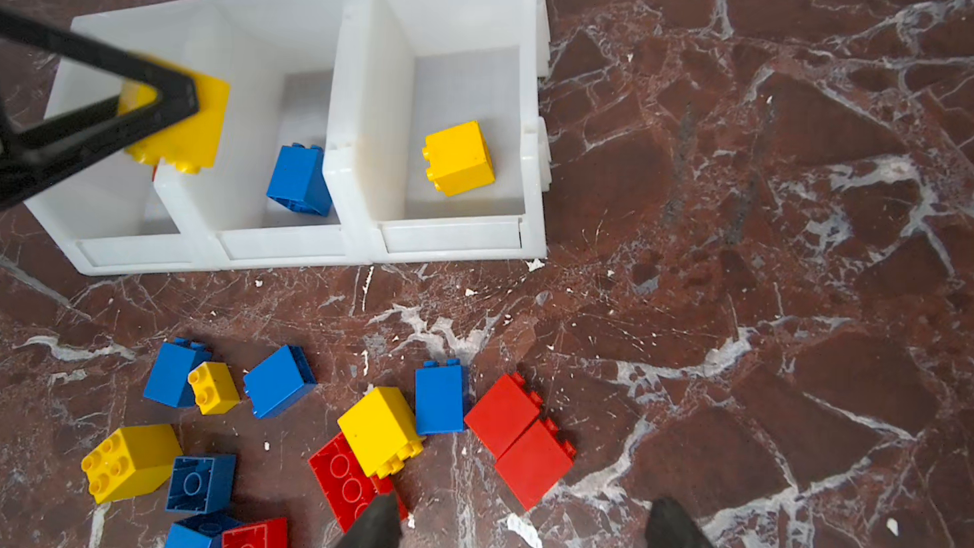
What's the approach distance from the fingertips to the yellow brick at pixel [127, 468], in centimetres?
14.0 cm

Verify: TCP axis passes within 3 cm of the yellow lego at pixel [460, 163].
Nope

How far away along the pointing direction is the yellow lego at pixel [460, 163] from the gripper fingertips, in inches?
9.4 in

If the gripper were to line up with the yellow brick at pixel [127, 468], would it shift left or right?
Left

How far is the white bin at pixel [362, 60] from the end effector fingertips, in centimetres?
27.4 cm

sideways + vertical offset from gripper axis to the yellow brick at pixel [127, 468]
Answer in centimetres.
Left by 25.8 cm, down by 15.8 cm

